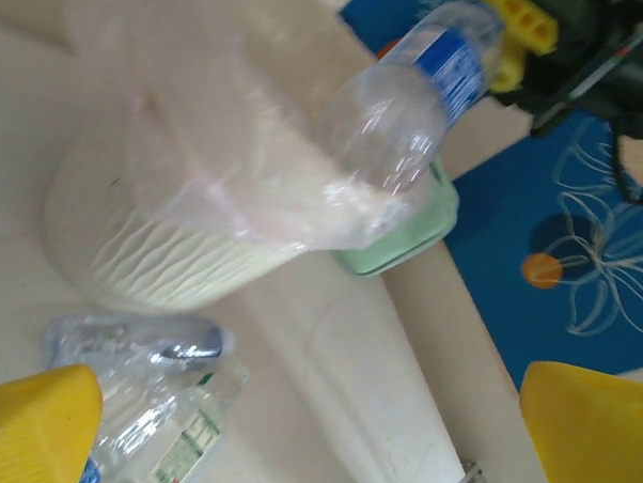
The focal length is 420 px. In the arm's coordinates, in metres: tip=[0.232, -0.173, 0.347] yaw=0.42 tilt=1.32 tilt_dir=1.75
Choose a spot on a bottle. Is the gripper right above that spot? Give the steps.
Bottle: pixel (385, 123)
Where the gripper would land: below the picture
Gap right in the picture ≈ 0.048 m
Gap up in the picture ≈ 0.151 m
Picture right, in the arm's axes = (cos(yaw), sin(yaw)) = (cos(0.42), sin(0.42)) = (0.913, 0.408)
Picture up, in the arm's axes = (-sin(yaw), cos(yaw)) = (-0.408, 0.913)
Move = gap right × picture right + gap up × picture up = 0.048 × (0.913, 0.408) + 0.151 × (-0.408, 0.913) = (-0.018, 0.157) m
Goal = tip + move = (0.232, -0.173) + (-0.018, 0.157) = (0.214, -0.016) m
Length of the move = √((-0.018)² + 0.157²) = 0.158 m
Lined up (within 0.02 m)? 0.158 ≥ 0.02, so no
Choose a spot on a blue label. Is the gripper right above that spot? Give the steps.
Blue label: pixel (449, 61)
Where the gripper would land: below the picture
Gap right in the picture ≈ 0.054 m
Gap up in the picture ≈ 0.168 m
Picture right, in the arm's axes = (cos(yaw), sin(yaw)) = (cos(0.42), sin(0.42)) = (0.913, 0.408)
Picture up, in the arm's axes = (-sin(yaw), cos(yaw)) = (-0.408, 0.913)
Move = gap right × picture right + gap up × picture up = 0.054 × (0.913, 0.408) + 0.168 × (-0.408, 0.913) = (-0.019, 0.175) m
Goal = tip + move = (0.232, -0.173) + (-0.019, 0.175) = (0.213, 0.002) m
Length of the move = √((-0.019)² + 0.175²) = 0.176 m
Lined up (within 0.02 m)? 0.176 ≥ 0.02, so no
